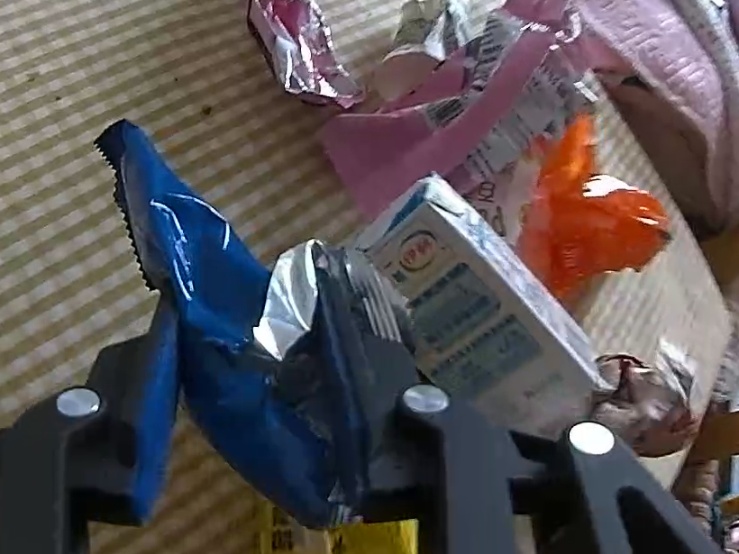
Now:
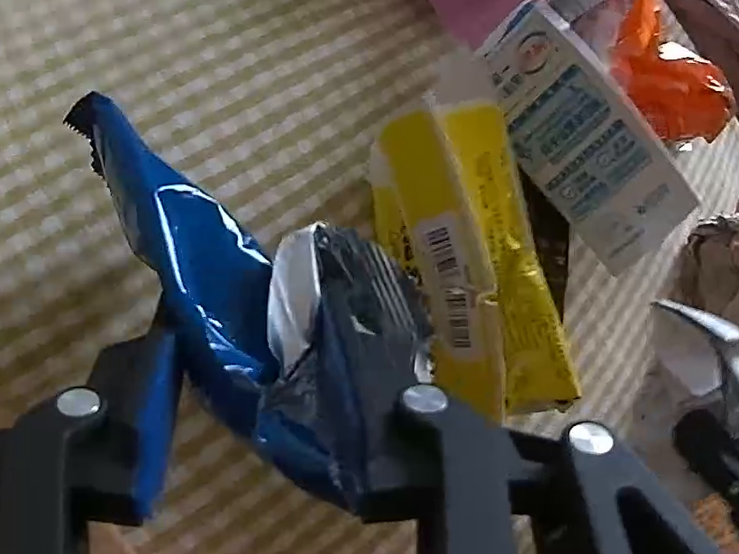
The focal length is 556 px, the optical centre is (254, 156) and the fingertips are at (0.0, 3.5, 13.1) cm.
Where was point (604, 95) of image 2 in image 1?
[494, 291]
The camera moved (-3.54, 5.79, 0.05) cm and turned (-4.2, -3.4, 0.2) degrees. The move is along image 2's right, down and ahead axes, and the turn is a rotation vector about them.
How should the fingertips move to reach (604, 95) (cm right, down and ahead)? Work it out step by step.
In image 1: (494, 291)
Lens distortion: too large to triangulate
Depth ~ 17.9 cm
Right of the camera ~ 13.2 cm
Down from the camera ~ -2.3 cm
From the fingertips = (right, down, depth) - fingertips = (13.2, -2.3, 17.9) - (0.0, 3.5, 13.1) = (13.2, -5.8, 4.8) cm
Is that point where the fingertips would close? no
